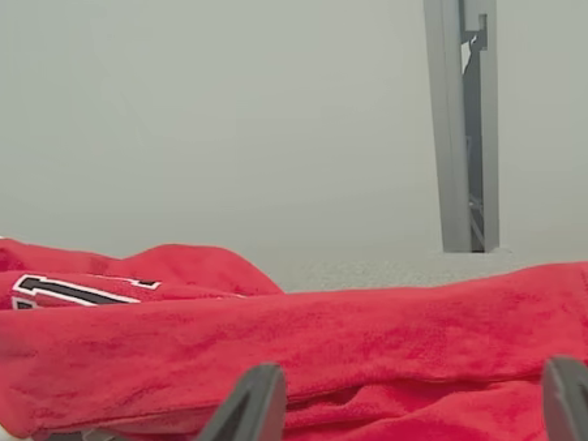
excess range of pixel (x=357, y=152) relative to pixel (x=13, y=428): 0.496 m.
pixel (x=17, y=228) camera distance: 0.957 m.
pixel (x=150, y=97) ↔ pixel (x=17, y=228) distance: 0.292 m.
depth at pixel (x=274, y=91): 0.773 m.
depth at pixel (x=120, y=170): 0.877 m.
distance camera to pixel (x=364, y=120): 0.753 m.
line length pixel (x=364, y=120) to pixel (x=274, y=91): 0.107 m.
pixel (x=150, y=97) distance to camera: 0.826 m.
